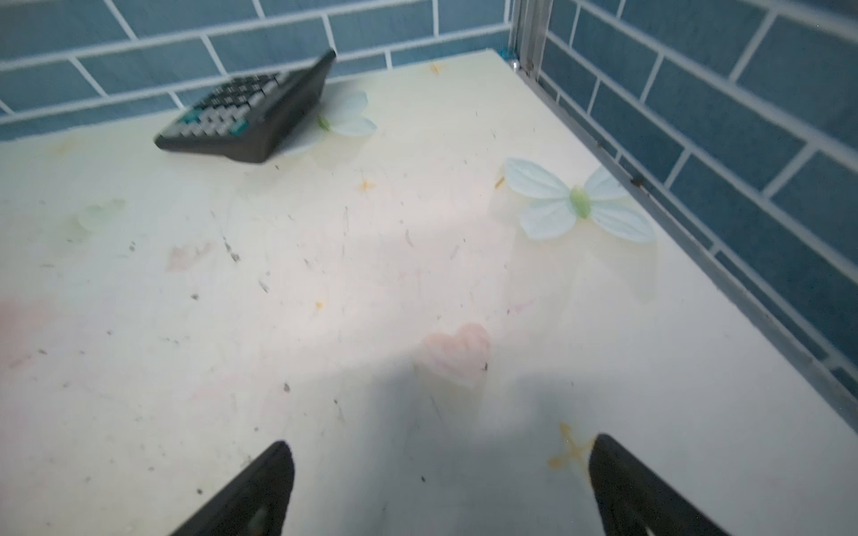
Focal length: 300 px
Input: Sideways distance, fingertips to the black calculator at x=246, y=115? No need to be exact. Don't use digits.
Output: one hundred sixty-four millimetres to the left
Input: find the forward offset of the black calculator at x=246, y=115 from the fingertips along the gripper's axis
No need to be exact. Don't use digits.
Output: two hundred twenty-seven millimetres
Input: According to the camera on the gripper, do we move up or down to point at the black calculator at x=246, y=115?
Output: up
